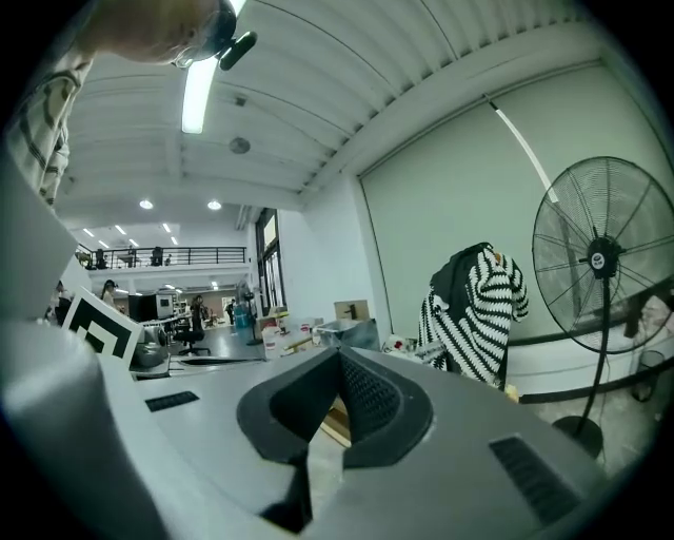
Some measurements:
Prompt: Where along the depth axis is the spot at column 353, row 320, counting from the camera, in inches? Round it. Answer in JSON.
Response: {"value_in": 67}

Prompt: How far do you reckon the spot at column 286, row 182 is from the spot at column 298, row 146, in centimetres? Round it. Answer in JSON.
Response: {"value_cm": 69}

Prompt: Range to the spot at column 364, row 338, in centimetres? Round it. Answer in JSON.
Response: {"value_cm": 144}

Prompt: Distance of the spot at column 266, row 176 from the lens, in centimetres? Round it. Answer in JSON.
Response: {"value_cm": 195}

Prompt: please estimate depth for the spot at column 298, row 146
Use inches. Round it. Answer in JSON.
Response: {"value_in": 63}

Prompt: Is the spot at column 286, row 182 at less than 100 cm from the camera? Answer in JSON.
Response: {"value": false}

